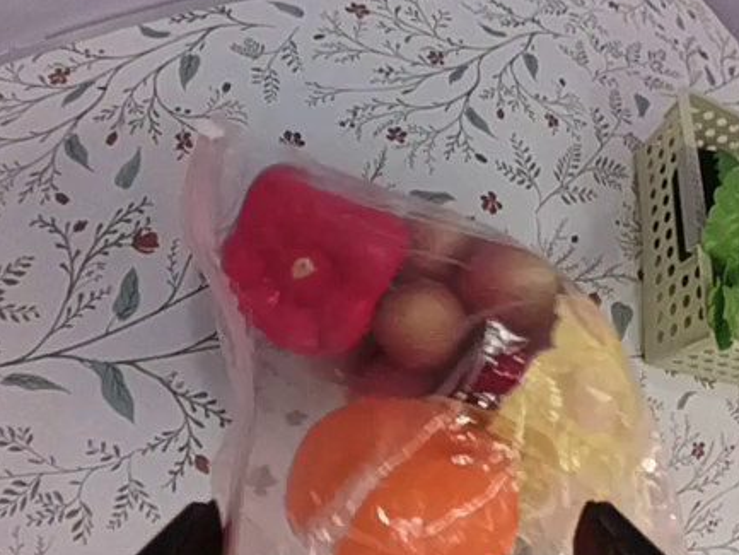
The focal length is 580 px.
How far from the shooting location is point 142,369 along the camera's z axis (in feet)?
0.980

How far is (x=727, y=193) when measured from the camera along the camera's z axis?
306 millimetres

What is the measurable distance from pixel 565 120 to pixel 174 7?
32.4 cm

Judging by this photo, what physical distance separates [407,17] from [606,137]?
7.70 inches

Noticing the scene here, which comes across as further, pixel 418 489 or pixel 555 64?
pixel 555 64

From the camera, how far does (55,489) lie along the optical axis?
0.263 meters

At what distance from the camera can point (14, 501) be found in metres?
0.254

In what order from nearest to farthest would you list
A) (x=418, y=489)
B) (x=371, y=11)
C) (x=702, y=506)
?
(x=418, y=489) → (x=702, y=506) → (x=371, y=11)

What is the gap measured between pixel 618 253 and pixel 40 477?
0.406m

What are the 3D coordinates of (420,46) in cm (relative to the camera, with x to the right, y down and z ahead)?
(4.0, -18.2, 43.6)

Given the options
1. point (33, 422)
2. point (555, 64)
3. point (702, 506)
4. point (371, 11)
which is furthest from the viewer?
point (555, 64)

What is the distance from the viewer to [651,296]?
38.5 cm

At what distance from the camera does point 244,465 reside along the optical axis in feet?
0.962

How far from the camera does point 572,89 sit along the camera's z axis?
1.521 feet

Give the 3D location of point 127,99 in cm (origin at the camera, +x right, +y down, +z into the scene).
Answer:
(-16.4, -11.7, 35.6)

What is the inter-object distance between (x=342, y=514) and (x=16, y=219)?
0.273 metres

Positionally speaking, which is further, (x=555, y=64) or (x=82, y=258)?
(x=555, y=64)

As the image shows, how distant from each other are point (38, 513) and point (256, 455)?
12.4 centimetres

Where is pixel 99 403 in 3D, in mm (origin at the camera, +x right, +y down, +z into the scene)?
(-145, 69, 286)

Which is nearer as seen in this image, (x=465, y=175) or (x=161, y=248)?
(x=161, y=248)

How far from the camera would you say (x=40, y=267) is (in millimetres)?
303

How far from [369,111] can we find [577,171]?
0.552 feet

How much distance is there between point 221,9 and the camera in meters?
0.404
